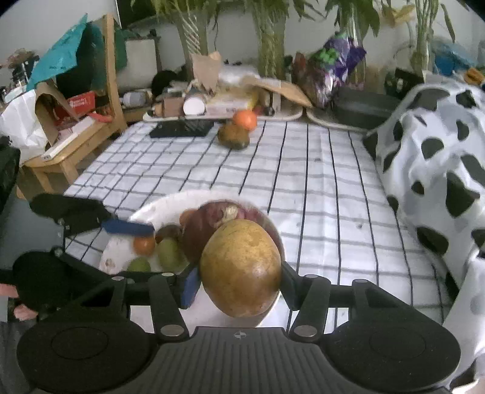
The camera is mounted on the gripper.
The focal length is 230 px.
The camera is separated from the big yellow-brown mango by 109 mm.
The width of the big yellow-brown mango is 44 mm.
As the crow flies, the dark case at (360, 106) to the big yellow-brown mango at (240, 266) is 425 mm.
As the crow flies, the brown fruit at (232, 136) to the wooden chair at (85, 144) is 660 mm.
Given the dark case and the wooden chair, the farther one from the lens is the wooden chair.
